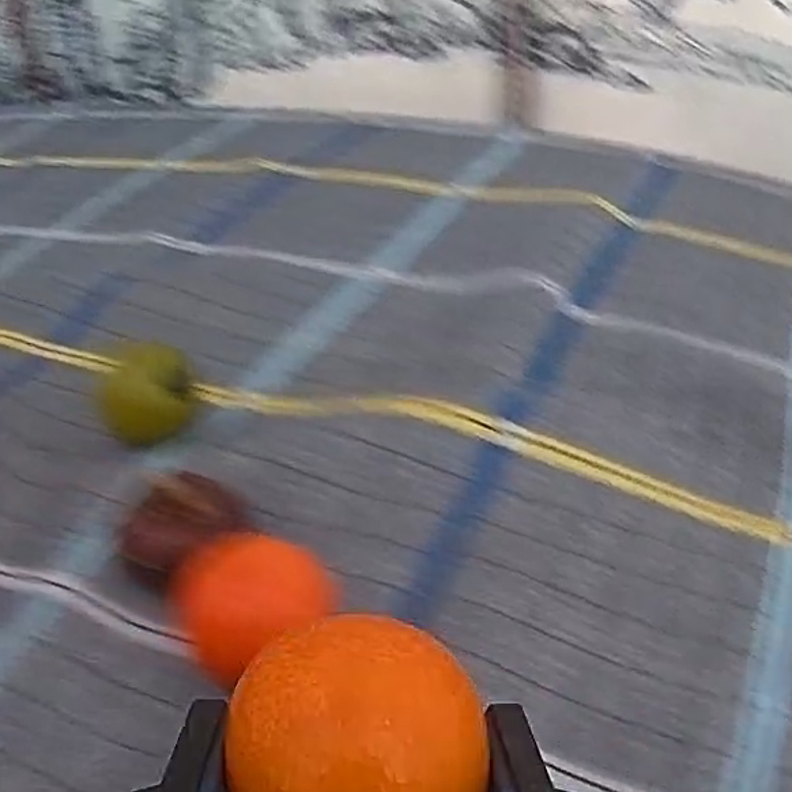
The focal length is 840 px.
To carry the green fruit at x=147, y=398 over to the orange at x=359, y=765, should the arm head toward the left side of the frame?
no
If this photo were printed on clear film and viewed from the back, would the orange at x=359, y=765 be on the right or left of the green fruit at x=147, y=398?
left
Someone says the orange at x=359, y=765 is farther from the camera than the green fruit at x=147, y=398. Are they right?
no
